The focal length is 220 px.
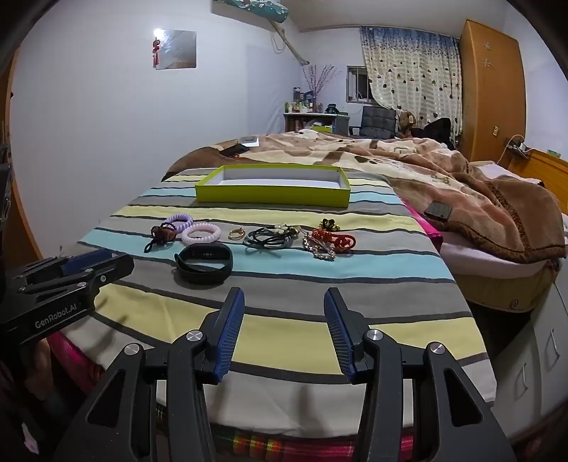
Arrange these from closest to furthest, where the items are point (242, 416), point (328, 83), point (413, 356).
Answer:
point (413, 356) → point (242, 416) → point (328, 83)

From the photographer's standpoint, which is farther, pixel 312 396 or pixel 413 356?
pixel 312 396

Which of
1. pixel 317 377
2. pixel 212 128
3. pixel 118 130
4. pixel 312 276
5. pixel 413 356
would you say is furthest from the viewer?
pixel 212 128

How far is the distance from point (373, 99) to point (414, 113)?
555 millimetres

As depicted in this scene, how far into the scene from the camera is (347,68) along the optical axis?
6.936 feet

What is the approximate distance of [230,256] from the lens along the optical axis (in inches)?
8.83

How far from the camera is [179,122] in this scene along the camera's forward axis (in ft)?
4.779

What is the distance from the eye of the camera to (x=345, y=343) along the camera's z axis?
7.6 centimetres

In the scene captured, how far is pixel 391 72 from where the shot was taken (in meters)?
1.817

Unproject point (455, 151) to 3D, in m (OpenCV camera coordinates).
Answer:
(1.134, -0.574, 1.012)

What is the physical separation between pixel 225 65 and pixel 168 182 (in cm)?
182.9

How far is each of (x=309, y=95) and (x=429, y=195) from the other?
264.9 cm

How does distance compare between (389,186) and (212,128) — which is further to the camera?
(212,128)

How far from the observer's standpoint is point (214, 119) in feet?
5.677

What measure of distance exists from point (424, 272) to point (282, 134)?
1348 millimetres

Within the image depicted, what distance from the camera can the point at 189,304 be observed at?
0.178 meters

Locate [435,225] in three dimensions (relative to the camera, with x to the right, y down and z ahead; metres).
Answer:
(0.416, -0.035, 0.489)

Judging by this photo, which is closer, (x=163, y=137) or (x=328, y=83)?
(x=163, y=137)

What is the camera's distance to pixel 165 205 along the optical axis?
381mm

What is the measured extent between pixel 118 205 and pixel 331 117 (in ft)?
8.016

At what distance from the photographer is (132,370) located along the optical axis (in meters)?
0.051

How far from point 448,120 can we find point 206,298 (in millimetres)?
2814

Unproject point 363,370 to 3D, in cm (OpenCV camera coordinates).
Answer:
(2.8, 4.6, 6.3)
